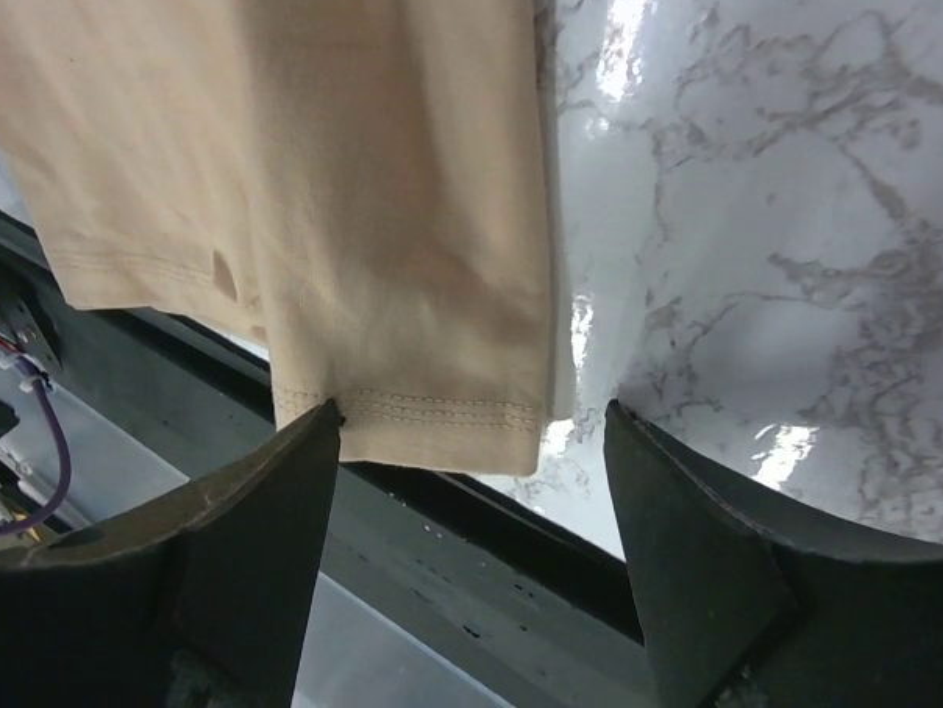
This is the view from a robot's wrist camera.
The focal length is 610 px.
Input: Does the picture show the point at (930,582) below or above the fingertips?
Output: below
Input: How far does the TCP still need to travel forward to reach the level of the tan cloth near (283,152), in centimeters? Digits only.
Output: 3.2
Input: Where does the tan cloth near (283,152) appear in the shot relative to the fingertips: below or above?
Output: above
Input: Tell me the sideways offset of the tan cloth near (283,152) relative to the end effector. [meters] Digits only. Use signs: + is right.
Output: -0.039
